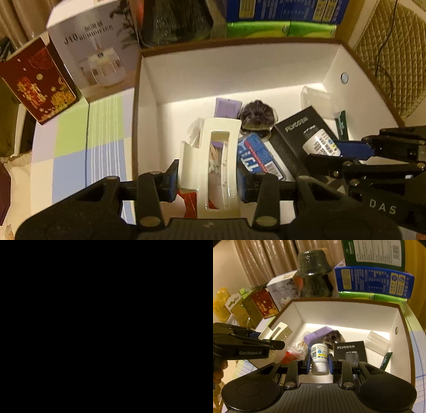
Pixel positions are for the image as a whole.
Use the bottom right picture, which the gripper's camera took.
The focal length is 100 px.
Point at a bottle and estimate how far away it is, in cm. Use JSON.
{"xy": [319, 357], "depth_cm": 12.7}
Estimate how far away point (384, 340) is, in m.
0.238
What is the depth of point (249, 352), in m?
0.098
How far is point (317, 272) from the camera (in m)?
0.265
